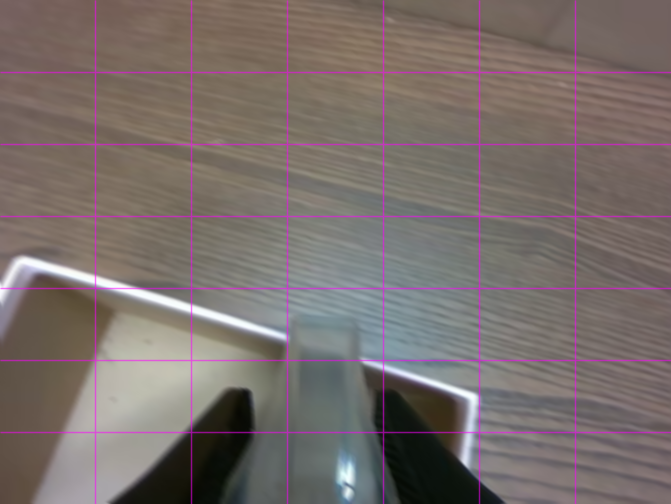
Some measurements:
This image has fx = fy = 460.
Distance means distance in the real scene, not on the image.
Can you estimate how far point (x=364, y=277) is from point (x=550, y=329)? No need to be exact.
About 5 in
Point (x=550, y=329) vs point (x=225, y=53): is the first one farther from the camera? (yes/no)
No
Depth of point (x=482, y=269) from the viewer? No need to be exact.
About 12 in
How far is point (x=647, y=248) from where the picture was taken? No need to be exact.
About 12 in
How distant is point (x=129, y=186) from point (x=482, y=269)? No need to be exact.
About 9 in
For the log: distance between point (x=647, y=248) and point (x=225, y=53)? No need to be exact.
About 13 in
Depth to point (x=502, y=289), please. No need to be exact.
About 12 in
